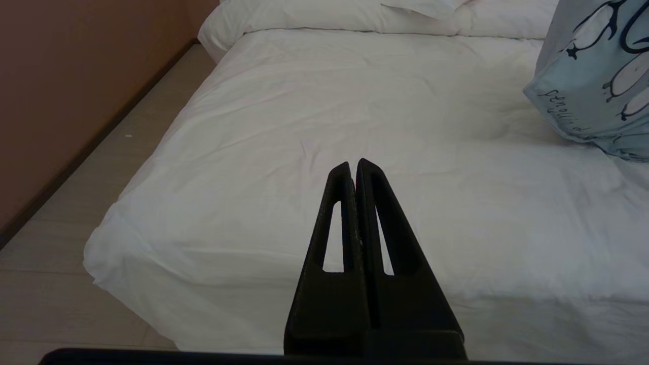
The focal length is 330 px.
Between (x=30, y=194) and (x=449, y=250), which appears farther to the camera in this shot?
(x=30, y=194)

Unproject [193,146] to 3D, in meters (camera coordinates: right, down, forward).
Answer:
(-0.218, -0.067, 0.549)

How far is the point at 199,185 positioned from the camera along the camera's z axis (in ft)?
1.587

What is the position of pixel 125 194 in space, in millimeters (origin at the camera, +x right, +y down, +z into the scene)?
(-290, 12, 478)

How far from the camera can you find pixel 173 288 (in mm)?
467

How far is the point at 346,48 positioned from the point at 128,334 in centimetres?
104.0

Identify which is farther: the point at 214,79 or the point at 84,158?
the point at 84,158

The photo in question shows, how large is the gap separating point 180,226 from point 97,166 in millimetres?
1260

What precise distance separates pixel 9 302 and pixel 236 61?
1015mm

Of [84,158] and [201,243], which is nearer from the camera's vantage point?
[201,243]

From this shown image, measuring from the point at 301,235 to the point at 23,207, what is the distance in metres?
1.313

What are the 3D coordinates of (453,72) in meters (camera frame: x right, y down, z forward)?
(0.345, -0.303, 0.868)

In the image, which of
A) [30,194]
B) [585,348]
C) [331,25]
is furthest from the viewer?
[30,194]

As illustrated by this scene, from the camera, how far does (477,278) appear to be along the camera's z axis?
0.425 m

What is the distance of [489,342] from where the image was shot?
1.599ft

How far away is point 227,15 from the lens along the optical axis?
3.423 ft

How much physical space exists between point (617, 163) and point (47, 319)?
1470 millimetres

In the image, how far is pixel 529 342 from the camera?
1.580 ft

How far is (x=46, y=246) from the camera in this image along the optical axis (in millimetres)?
1133

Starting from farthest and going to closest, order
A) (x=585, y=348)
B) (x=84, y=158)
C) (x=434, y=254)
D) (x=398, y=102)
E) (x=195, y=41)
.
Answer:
1. (x=195, y=41)
2. (x=84, y=158)
3. (x=398, y=102)
4. (x=585, y=348)
5. (x=434, y=254)

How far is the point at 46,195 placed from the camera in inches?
50.25

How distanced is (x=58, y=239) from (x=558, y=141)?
4.992 feet

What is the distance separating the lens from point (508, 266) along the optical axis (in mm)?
428
